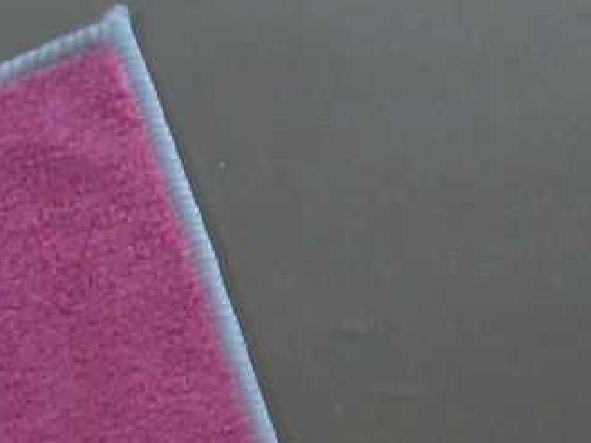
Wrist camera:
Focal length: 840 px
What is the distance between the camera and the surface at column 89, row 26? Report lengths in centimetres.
about 23.9 cm
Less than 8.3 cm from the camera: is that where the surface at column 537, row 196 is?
nope
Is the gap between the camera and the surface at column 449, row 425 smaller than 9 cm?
nope
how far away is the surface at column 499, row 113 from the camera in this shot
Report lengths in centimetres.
about 21.1 cm
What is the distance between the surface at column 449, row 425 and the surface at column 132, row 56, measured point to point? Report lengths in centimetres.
about 12.9 cm
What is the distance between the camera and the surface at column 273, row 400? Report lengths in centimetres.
about 21.6 cm
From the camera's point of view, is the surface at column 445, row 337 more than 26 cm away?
nope
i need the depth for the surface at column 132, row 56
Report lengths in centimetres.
about 23.3 cm
